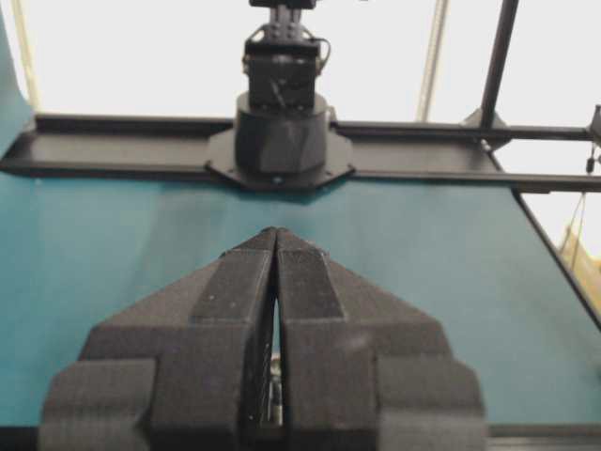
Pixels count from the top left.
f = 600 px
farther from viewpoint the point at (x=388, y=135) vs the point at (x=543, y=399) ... the point at (x=388, y=135)
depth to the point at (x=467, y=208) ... 58 cm
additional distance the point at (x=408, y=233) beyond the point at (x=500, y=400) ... 17 cm
